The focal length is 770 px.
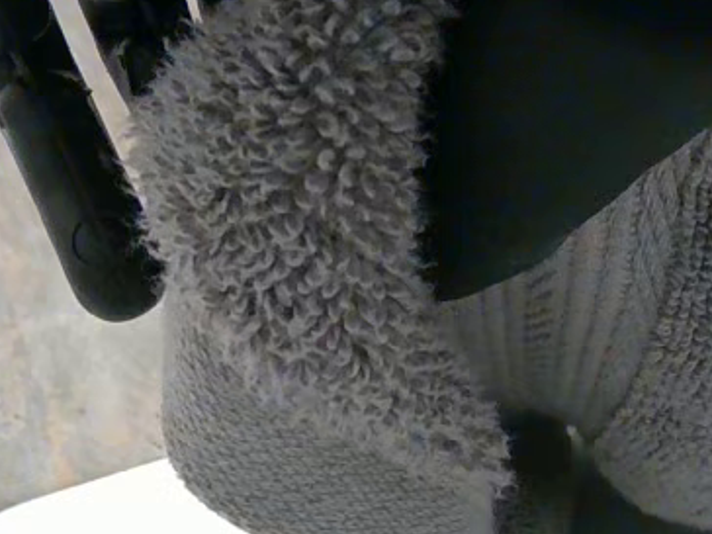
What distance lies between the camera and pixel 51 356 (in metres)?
0.596

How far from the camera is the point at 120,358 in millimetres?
602

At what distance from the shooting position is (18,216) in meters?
0.586

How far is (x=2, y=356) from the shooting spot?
0.592 meters

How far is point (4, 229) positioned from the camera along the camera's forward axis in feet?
1.922

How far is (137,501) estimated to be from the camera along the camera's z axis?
529mm
